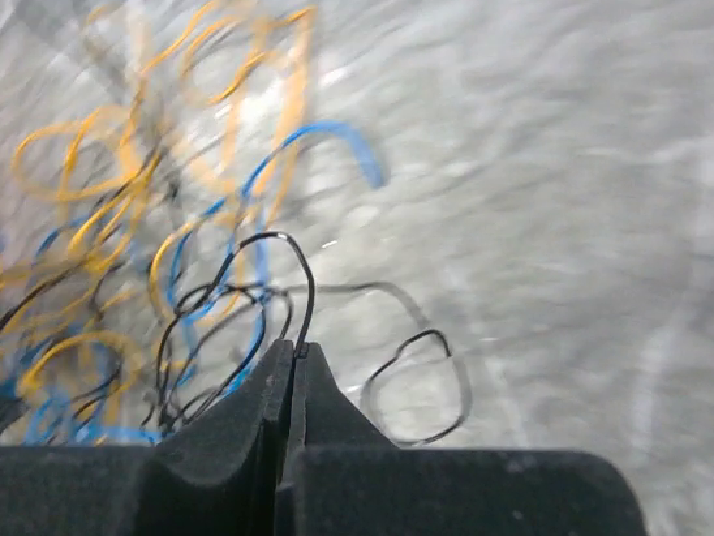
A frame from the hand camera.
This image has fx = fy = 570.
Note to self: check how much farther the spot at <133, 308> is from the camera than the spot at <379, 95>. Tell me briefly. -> Just about 4.0 cm.
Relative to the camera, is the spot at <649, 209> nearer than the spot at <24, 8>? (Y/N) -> Y
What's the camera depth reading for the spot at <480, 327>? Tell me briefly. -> Estimated at 20.9 cm.
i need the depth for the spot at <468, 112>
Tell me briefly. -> Roughly 20.7 cm.
